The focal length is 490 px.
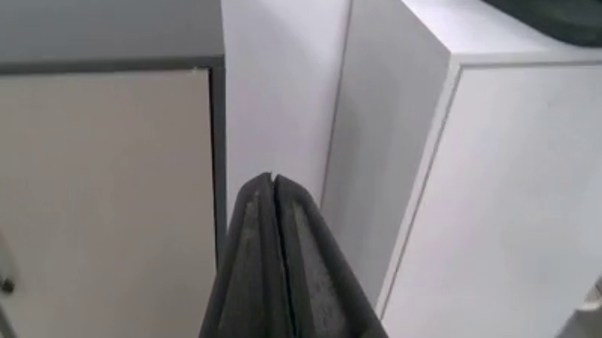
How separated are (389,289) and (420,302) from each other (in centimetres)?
4.8

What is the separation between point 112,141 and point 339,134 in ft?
1.12

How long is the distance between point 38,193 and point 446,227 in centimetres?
37.1

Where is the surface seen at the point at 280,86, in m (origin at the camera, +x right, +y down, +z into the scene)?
(-0.029, -0.106, 0.652)

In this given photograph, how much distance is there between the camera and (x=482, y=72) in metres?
0.40

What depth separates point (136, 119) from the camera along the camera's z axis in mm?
373

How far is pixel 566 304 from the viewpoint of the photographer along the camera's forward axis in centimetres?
59.5

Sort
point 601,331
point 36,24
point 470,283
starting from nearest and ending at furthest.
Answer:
point 36,24 < point 470,283 < point 601,331

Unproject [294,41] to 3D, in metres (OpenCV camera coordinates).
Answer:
(-0.011, -0.155, 0.620)

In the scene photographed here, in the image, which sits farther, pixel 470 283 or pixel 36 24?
pixel 470 283

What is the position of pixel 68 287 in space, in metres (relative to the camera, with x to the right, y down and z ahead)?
(-0.236, 0.120, 0.465)

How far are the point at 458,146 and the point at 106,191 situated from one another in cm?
29.7

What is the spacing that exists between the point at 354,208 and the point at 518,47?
0.27 m

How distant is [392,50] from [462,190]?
0.14m

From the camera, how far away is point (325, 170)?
73.9 centimetres

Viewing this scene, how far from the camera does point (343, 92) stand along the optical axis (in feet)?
2.09

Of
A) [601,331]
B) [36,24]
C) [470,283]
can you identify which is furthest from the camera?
[601,331]

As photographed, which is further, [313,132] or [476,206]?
[313,132]

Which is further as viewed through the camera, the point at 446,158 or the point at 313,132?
the point at 313,132

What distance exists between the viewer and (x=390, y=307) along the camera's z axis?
0.55 metres

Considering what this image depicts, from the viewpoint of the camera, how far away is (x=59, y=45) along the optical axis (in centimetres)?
36.6

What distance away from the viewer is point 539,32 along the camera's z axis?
42.9 centimetres

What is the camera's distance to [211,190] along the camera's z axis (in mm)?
423
